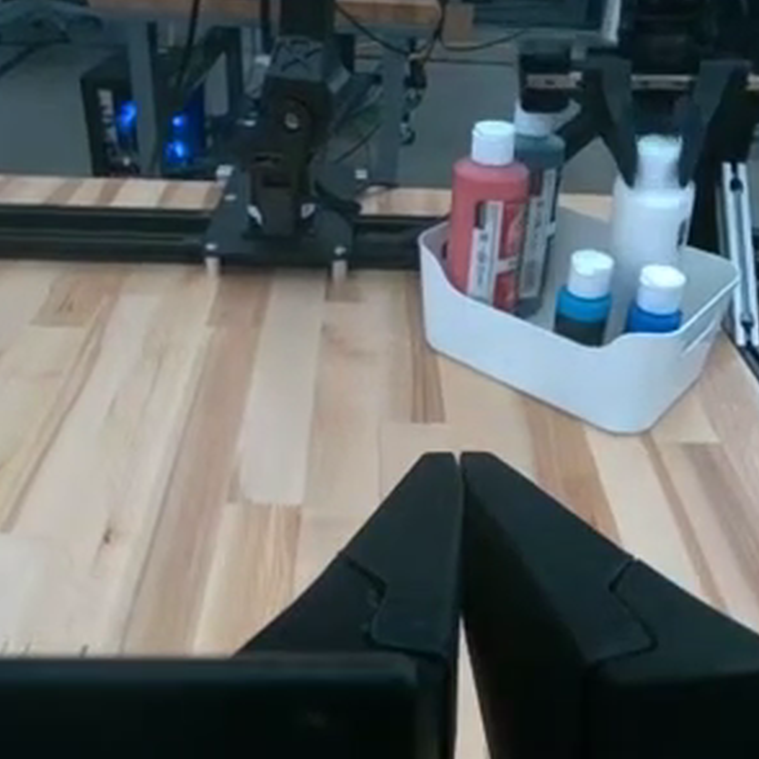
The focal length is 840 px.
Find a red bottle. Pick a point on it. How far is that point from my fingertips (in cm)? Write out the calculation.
Where the fingertips would meet: at (472, 493), depth ~ 11.0 cm
Red bottle: at (489, 179), depth ~ 54.2 cm
Forward = object depth - fingertip depth = 54.2 - 11.0 = 43.2 cm
Right of the fingertips ~ 5.1 cm
Down from the fingertips ~ -12.7 cm
Straight-line distance = sqrt(forward**2 + right**2 + down**2) = sqrt(43.2**2 + 5.1**2 + (-12.7)**2) = 45.3 cm
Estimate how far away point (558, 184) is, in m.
0.60
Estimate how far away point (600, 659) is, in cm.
5.9
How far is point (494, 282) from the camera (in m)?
0.57
